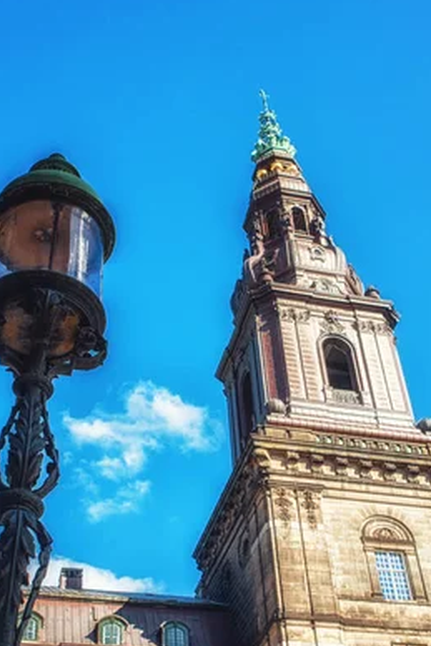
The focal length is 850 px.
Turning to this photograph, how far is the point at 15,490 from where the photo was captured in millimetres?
5572

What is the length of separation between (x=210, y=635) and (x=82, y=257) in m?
27.9

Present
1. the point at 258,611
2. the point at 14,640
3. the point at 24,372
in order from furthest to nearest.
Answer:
the point at 258,611 → the point at 24,372 → the point at 14,640

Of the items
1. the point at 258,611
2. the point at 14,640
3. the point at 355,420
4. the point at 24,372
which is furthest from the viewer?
the point at 355,420

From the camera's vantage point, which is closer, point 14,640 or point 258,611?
point 14,640

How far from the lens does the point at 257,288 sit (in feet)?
128

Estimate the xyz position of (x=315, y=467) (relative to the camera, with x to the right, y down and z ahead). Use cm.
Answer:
(374, 539, 3172)

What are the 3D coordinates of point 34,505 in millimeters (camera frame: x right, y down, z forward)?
(-1198, 1203, 5574)

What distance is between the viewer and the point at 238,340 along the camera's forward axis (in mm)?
40938

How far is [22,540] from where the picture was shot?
5355 millimetres

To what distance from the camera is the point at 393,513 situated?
31684 mm

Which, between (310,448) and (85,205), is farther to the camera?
(310,448)

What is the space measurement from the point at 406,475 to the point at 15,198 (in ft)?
93.3

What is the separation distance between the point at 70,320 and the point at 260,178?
1719 inches

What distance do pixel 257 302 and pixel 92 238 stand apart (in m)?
32.0

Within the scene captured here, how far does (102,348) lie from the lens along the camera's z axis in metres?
6.55

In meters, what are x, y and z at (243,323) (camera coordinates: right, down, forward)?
(1.34, 0.04, 40.15)

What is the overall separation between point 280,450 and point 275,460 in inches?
16.4

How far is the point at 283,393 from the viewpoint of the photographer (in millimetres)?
35461

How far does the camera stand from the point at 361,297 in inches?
1581

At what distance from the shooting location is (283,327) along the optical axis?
37465mm

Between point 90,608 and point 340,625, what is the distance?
31.8ft

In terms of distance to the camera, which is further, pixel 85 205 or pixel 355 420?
pixel 355 420
